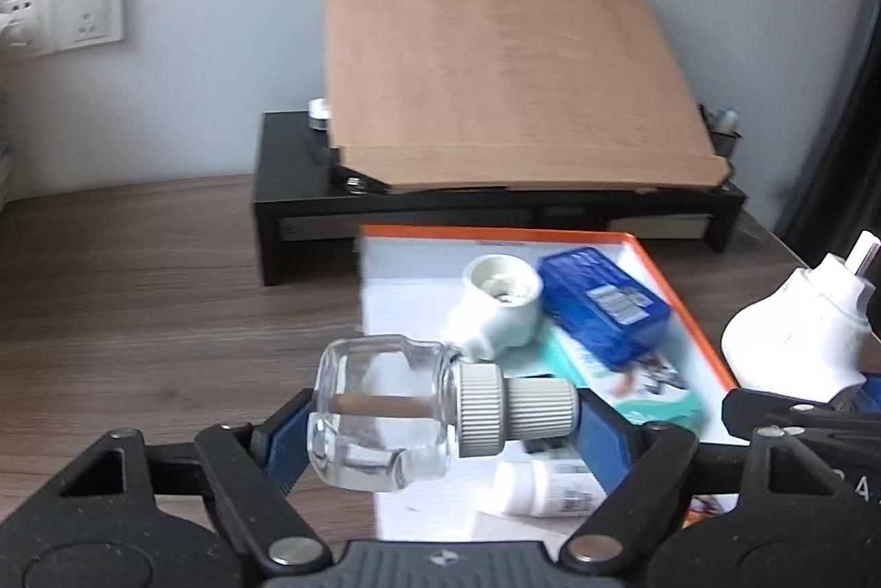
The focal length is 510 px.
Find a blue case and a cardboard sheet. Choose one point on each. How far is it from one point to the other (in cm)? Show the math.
Blue case: pixel (598, 305), depth ≈ 31.6 cm
Cardboard sheet: pixel (462, 74), depth ≈ 42.1 cm
Gap in the image plane ≈ 21.5 cm
Depth gap = 42.1 - 31.6 = 10.5 cm
Distance = √(gap in the image plane² + depth gap²) = √(21.5² + 10.5²) = 23.9 cm
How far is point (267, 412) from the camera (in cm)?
29.9
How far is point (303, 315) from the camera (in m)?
0.37
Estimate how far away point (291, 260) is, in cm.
42.1
